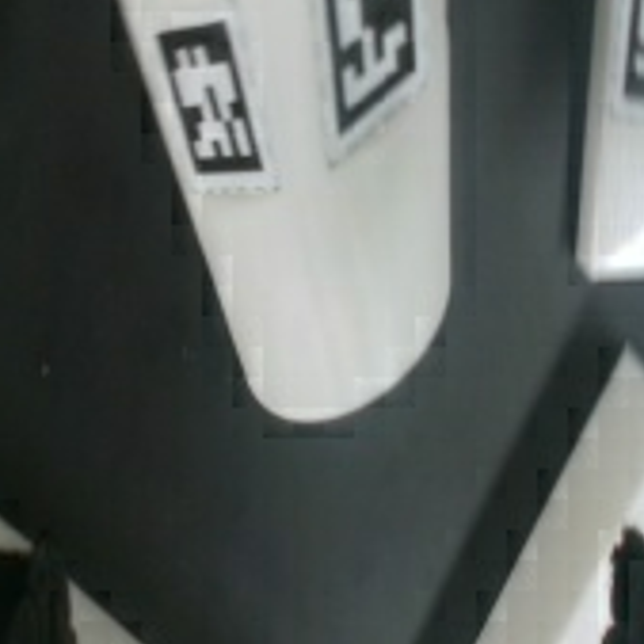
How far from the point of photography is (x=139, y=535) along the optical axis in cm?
21.8

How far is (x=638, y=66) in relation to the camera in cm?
17.4

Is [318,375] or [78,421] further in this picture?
[78,421]

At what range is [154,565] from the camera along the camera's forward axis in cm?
22.1

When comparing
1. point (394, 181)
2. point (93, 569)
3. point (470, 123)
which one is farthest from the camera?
point (93, 569)

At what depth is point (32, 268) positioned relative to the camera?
19.5cm

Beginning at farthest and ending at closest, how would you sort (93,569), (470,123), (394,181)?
(93,569), (470,123), (394,181)

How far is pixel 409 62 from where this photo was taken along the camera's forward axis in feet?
0.41

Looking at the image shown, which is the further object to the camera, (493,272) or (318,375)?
(493,272)

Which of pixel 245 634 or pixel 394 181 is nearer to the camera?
pixel 394 181

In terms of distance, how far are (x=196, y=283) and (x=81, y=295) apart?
1.50 inches

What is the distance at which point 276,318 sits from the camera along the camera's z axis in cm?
13.7

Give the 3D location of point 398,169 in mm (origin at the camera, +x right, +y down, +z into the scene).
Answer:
(16, -19, 130)

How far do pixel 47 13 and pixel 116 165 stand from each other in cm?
3.2

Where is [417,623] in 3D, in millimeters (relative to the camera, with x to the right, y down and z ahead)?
(36, 64, 231)

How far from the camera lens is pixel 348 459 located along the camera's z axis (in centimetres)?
21.5

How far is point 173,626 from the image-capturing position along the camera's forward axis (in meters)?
0.23

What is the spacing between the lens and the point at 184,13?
0.369 feet

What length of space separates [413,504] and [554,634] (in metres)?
0.05

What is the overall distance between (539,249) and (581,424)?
4.1 cm

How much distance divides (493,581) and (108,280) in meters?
0.15

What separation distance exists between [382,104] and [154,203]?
9.6cm

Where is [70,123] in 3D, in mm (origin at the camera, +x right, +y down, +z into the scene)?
(-79, -35, 186)
